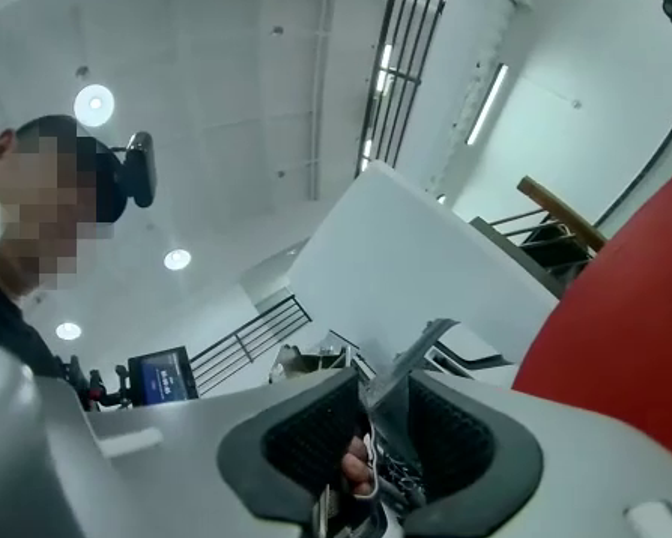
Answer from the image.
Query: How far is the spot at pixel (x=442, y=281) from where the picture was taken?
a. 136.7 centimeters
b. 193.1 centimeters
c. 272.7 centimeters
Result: a.
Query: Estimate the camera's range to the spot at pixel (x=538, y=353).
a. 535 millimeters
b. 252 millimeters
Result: a.
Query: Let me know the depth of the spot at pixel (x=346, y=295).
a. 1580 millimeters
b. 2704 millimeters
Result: b.
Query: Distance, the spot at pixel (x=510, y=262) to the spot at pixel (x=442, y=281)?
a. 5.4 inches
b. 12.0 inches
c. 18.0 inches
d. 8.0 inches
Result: c.
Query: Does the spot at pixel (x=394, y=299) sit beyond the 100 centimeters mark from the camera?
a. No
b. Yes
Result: b.
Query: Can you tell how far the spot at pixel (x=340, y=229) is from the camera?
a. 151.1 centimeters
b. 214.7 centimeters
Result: b.
